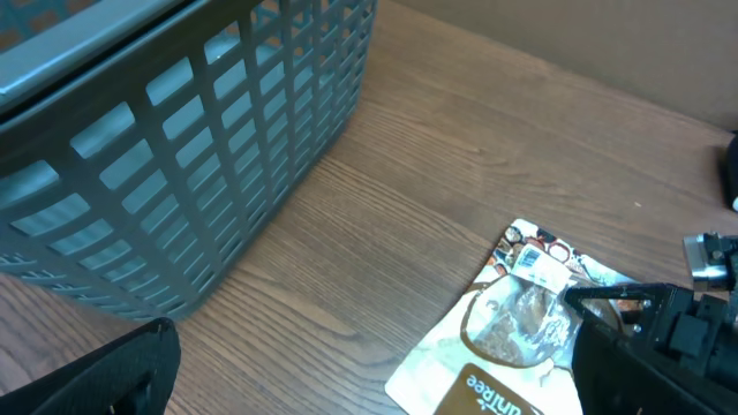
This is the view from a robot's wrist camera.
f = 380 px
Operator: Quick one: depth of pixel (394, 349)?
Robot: 34.0 centimetres
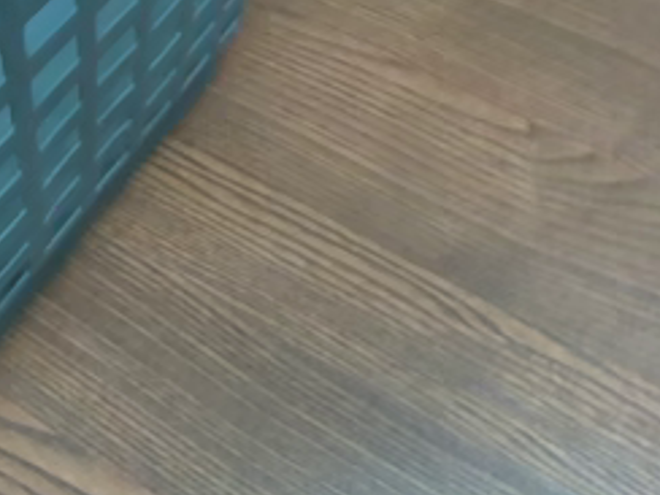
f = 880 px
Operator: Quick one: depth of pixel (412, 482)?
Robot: 36.8 centimetres
